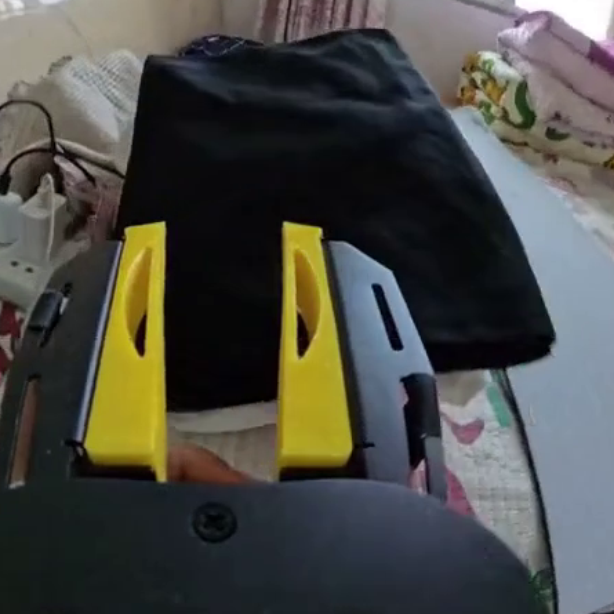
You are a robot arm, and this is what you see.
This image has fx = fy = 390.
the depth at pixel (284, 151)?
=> From where the picture was taken, pixel (284, 151) is about 31.7 cm away.
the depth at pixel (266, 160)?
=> From where the picture was taken, pixel (266, 160) is about 31.4 cm away.
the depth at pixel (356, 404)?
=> From where the picture was taken, pixel (356, 404) is about 7.8 cm away.
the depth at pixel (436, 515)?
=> From where the picture was taken, pixel (436, 515) is about 5.9 cm away.
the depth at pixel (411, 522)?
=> From where the picture was taken, pixel (411, 522) is about 5.7 cm away.
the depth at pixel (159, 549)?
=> From where the picture was taken, pixel (159, 549) is about 4.8 cm away.
